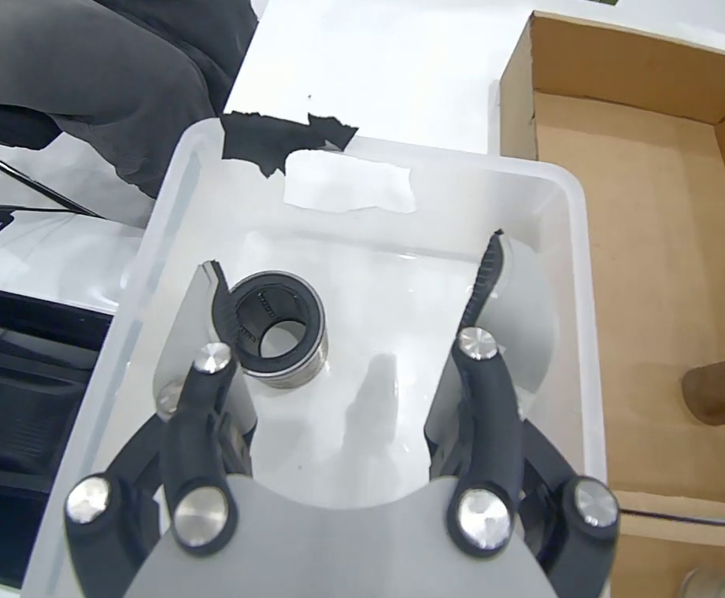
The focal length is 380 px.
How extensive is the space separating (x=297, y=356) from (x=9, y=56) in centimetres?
51.2

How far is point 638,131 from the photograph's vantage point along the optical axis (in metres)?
0.31

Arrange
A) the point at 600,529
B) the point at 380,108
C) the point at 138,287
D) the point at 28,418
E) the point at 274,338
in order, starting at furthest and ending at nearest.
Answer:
the point at 28,418
the point at 380,108
the point at 274,338
the point at 138,287
the point at 600,529

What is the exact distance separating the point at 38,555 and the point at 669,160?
45.7 cm

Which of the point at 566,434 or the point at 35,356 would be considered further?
the point at 35,356

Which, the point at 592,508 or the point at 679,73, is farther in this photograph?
the point at 679,73

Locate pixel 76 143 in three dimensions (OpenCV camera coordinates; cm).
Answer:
(-74.7, -40.1, 91.2)

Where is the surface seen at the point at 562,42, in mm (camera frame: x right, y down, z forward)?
(158, -202, 268)

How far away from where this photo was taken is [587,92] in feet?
1.00

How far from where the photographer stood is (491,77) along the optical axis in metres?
0.32

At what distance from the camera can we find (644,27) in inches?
13.81

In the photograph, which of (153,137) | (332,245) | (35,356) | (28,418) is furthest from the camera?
(35,356)

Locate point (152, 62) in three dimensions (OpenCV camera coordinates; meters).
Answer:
(-0.255, -0.284, 0.415)

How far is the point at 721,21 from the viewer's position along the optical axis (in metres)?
1.31

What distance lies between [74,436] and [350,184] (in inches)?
6.46

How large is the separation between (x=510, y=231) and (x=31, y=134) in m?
0.59

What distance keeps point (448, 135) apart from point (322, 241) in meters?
0.14

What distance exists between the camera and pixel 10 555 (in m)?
0.43

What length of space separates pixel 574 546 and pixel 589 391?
0.324 feet

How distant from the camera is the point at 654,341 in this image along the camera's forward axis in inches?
10.02

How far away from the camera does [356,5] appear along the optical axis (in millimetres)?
346

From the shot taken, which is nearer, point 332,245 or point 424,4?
point 332,245

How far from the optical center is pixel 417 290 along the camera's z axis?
262 mm
